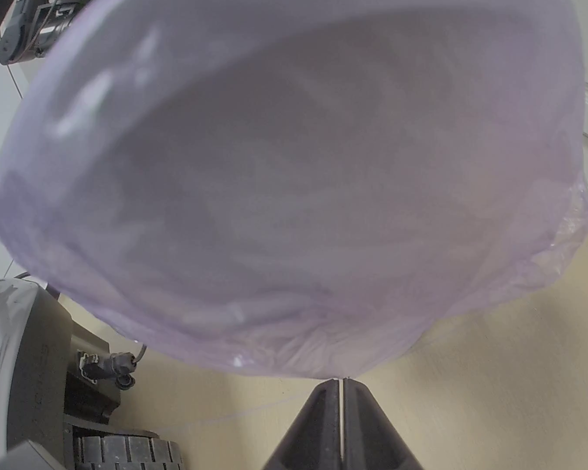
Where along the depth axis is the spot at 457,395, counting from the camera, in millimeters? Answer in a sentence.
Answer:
From the viewpoint of this photo, the spot at 457,395 is 130 millimeters away.
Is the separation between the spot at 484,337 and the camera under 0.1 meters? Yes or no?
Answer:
no
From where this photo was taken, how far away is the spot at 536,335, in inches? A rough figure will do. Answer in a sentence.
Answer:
From where the picture was taken, the spot at 536,335 is about 5 inches away.
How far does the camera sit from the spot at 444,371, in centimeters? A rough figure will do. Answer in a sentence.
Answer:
The camera is separated from the spot at 444,371 by 15 centimeters.
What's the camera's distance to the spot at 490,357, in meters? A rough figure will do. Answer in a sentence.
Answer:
Measured from the camera, the spot at 490,357 is 0.14 meters away.
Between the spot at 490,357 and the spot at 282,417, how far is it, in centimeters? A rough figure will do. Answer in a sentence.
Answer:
The direct distance between the spot at 282,417 and the spot at 490,357 works out to 21 centimeters.
